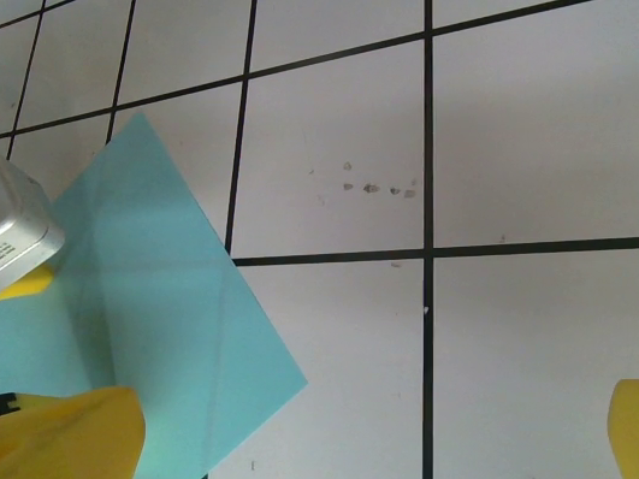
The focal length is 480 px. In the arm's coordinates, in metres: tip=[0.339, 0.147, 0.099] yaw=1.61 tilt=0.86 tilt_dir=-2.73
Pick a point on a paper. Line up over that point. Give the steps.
Paper: pixel (149, 309)
Where the gripper would land: (468, 399)
Error right in the image ≈ -0.157 m
Error up in the image ≈ 0.044 m
Image right, in the arm's axes = (cos(yaw), sin(yaw)) = (cos(1.61), sin(1.61)) = (-0.039, 0.999)
Image up, in the arm's axes = (-sin(yaw), cos(yaw)) = (-0.999, -0.039)
Move = error right × image right + error up × image up = -0.157 × (-0.039, 0.999) + 0.044 × (-0.999, -0.039) = (-0.038, -0.159) m
Target = tip + move = (0.339, 0.147) + (-0.038, -0.159) = (0.301, -0.012) m
Distance to move = √((-0.038)² + (-0.159)²) = 0.163 m
Lined up before moving (within 0.02 m)? 0.163 ≥ 0.02, so no
